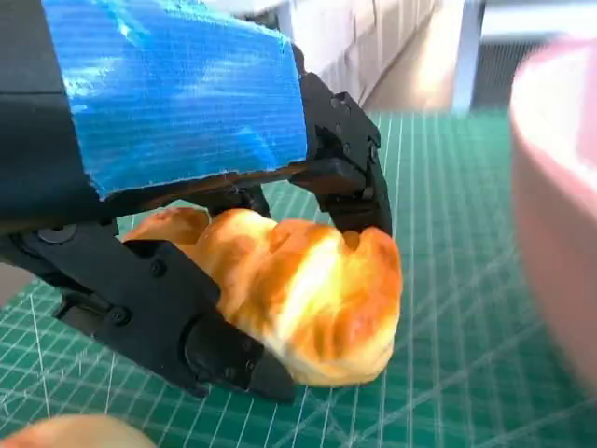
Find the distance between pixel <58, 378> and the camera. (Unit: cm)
I'd say 16.0cm.

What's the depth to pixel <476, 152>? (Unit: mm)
About 289mm.

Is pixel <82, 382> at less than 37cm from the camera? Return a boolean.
true

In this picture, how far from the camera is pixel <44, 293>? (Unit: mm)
It's roughly 205mm from the lens.

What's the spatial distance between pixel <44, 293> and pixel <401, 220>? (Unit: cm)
About 21.4cm apart.

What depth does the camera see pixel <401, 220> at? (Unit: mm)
Its depth is about 228mm.

